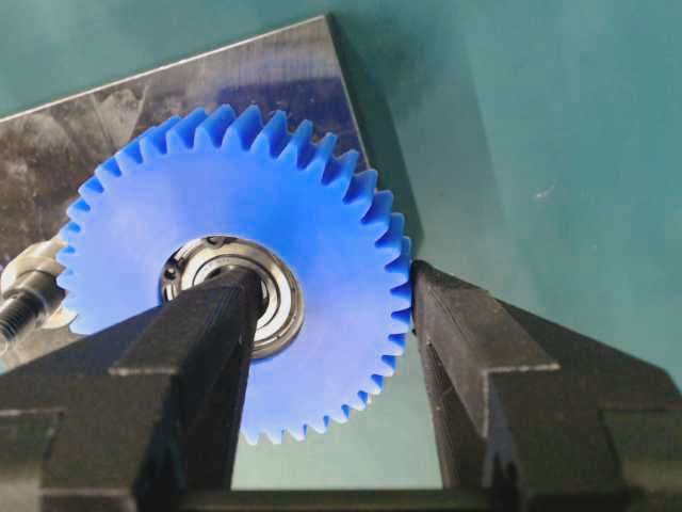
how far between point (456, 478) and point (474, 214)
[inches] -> 5.7 in
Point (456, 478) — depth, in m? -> 0.119 m
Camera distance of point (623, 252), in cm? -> 25.2 cm
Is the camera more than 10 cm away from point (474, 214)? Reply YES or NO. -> YES
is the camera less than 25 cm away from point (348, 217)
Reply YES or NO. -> YES
